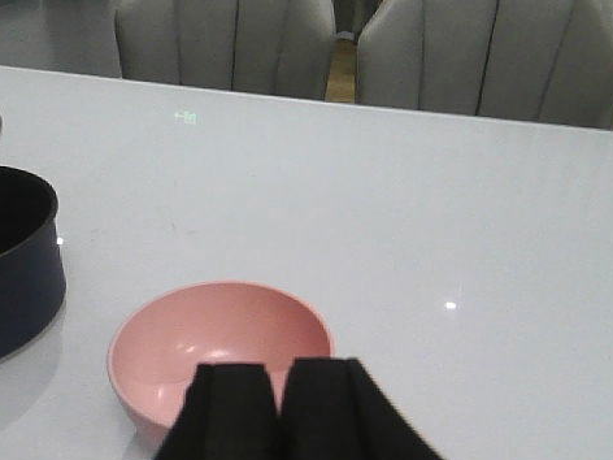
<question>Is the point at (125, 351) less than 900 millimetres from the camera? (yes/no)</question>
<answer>yes</answer>
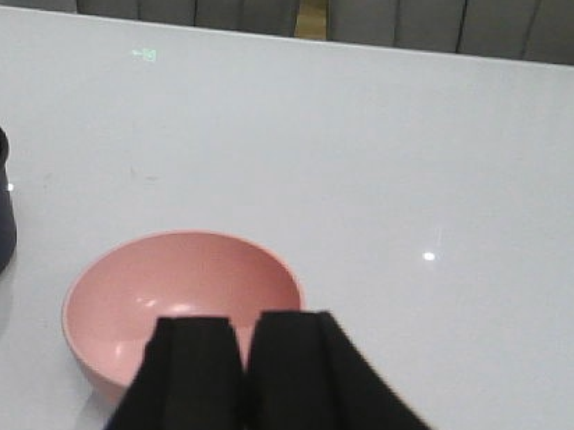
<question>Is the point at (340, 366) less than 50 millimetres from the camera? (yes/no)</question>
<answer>no</answer>
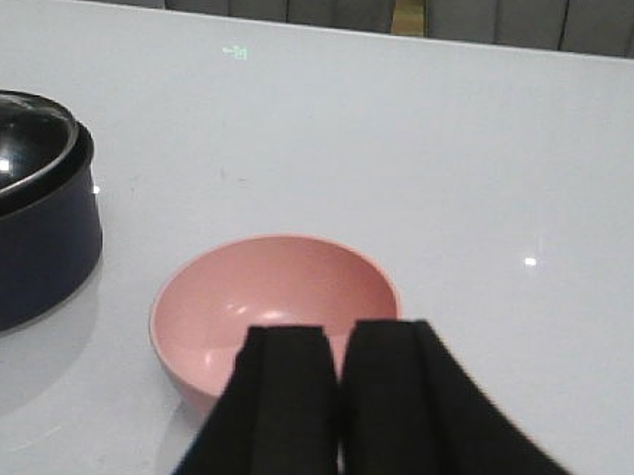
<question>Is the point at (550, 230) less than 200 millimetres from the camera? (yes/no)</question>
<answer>no</answer>
